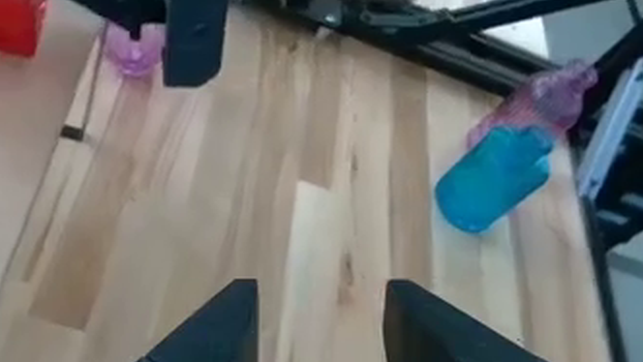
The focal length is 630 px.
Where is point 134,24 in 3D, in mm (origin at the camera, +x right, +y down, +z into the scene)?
(-75, -63, 248)

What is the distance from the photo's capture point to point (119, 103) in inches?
19.84

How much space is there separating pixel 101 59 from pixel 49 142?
247 millimetres

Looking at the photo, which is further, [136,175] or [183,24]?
[136,175]

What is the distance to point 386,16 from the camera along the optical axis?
26.73 inches

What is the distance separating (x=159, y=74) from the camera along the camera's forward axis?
0.539m

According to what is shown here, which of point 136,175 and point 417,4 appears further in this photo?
point 417,4

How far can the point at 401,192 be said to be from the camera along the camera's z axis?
0.584 m

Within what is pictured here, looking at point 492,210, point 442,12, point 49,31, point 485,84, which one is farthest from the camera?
point 485,84

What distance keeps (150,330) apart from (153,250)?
0.061 metres

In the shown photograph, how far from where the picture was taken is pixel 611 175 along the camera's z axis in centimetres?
80.6

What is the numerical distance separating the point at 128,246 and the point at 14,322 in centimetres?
9.2

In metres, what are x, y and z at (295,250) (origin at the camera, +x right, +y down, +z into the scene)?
(-0.022, 0.056, 0.500)

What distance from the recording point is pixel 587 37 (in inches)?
83.32

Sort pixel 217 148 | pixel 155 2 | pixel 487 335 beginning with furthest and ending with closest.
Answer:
1. pixel 217 148
2. pixel 155 2
3. pixel 487 335

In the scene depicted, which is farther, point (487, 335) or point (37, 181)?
point (37, 181)

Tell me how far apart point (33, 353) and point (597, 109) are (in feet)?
2.085

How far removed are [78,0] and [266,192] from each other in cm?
28.7

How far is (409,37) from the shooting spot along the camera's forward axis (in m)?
0.678

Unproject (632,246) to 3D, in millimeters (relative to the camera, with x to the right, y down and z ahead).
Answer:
(1002, 215, 2100)

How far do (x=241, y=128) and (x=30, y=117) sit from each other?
10.19 inches

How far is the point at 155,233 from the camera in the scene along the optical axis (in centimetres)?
45.5

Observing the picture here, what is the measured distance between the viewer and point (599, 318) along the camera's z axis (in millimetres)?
605
